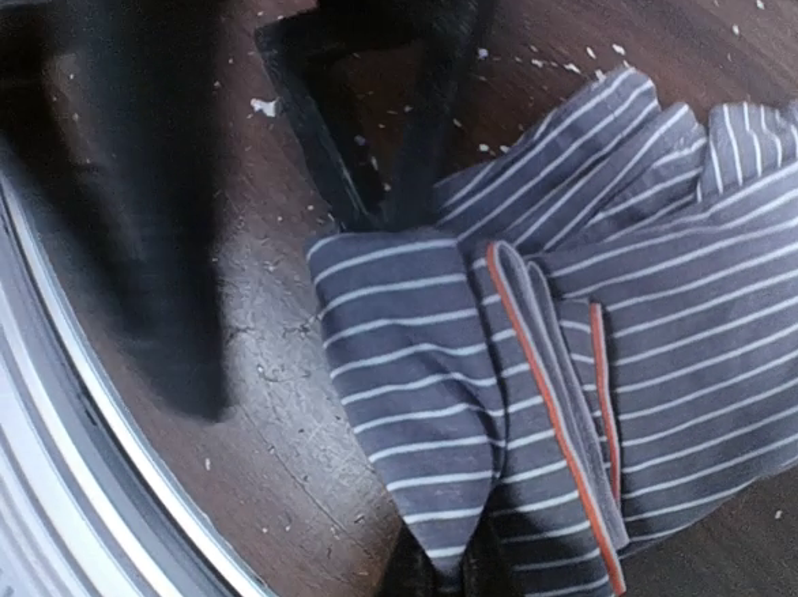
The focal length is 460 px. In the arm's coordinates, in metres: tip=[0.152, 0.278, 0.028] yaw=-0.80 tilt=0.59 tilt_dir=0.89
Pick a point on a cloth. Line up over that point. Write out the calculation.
Cloth: at (621, 333)
Where the gripper would land: (455, 492)
Gap right in the image ≈ 0.043 m
Gap up in the image ≈ 0.042 m
Image right, in the arm's axes = (cos(yaw), sin(yaw)) = (cos(-0.80), sin(-0.80)) = (0.697, -0.717)
Image up, in the arm's axes = (-sin(yaw), cos(yaw)) = (0.717, 0.697)
Move = gap right * image right + gap up * image up = 0.043 * (0.697, -0.717) + 0.042 * (0.717, 0.697) = (0.060, -0.002) m
Goal = tip + move = (0.152, 0.278) + (0.060, -0.002) = (0.212, 0.276) m
Distance to move = sqrt(0.060^2 + (-0.002)^2) = 0.060 m
Lined up before moving (within 0.02 m)? 0.060 >= 0.02, so no
